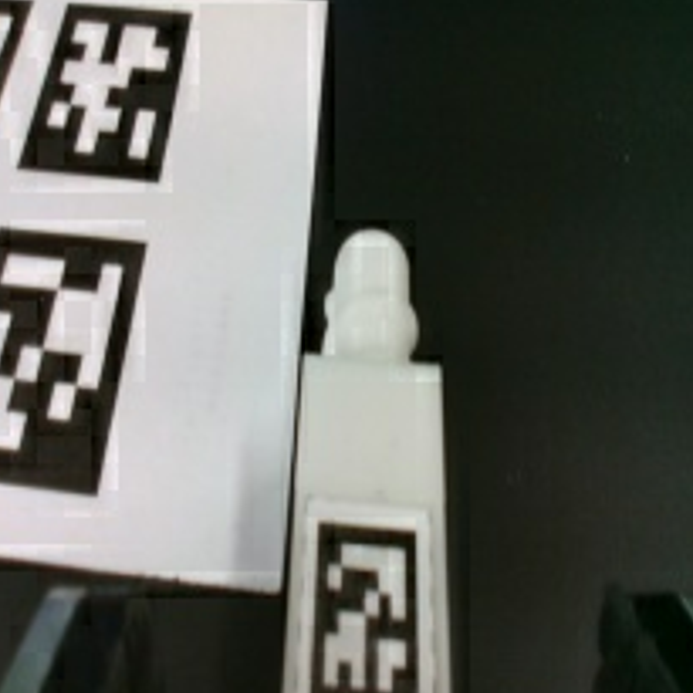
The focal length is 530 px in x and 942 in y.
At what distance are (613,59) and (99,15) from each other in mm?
186

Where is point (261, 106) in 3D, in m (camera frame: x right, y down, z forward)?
(-0.029, -0.046, 0.183)

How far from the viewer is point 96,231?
0.17 m

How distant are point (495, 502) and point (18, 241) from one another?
14.7cm

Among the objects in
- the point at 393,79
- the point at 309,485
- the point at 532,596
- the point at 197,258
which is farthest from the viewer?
the point at 393,79

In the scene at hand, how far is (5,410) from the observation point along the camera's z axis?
145 millimetres

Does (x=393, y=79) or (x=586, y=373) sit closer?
(x=586, y=373)

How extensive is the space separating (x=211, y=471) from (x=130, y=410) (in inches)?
1.01

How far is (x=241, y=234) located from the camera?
16.5cm

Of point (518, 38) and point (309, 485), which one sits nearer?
point (309, 485)

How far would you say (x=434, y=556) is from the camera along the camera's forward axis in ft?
0.34

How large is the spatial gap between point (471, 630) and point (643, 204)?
0.326ft

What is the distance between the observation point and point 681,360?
0.15 meters

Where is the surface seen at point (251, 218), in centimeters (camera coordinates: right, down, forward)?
(-3.0, -2.3, 16.7)

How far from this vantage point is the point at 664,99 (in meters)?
0.18

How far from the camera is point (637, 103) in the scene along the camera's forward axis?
0.605ft

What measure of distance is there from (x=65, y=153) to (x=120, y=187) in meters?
0.02

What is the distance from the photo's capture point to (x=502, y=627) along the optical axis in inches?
5.06

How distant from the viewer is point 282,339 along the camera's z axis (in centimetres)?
15.2

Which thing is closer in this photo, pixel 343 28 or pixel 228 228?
pixel 228 228

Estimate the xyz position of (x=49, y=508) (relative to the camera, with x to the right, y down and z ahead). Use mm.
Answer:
(-76, 23, 136)

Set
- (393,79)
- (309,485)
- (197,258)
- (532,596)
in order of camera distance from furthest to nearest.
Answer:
(393,79)
(197,258)
(532,596)
(309,485)

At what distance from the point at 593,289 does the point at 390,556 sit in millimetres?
92
